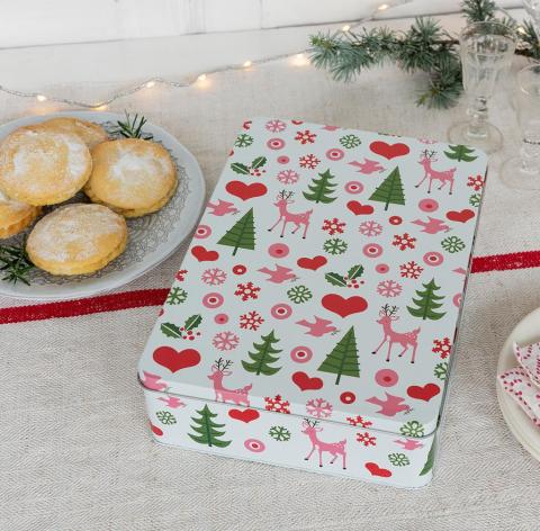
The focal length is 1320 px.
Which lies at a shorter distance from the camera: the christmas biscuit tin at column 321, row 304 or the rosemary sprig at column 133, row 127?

That would be the christmas biscuit tin.

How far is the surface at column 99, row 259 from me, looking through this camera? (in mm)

Estimated at 1000 mm.

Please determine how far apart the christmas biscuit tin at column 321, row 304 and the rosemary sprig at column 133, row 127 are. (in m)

~0.29 m

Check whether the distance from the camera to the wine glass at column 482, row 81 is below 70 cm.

nope

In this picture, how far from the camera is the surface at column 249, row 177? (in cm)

It's 100 cm away.

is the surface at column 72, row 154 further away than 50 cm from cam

yep

